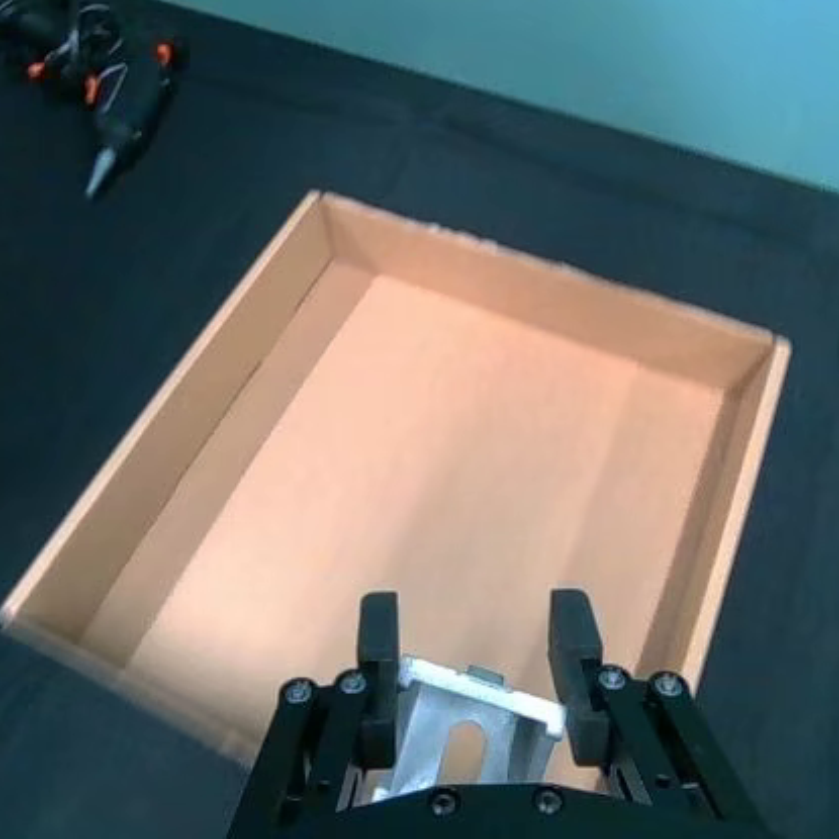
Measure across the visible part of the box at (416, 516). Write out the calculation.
True size ≈ 20.1 cm
Edges: (133, 427), (717, 612)
Apparent size = √((717 - 133)² + (612 - 427)²) = 613 px
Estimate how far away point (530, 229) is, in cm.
37.7
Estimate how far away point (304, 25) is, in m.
0.829
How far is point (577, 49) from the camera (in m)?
0.696
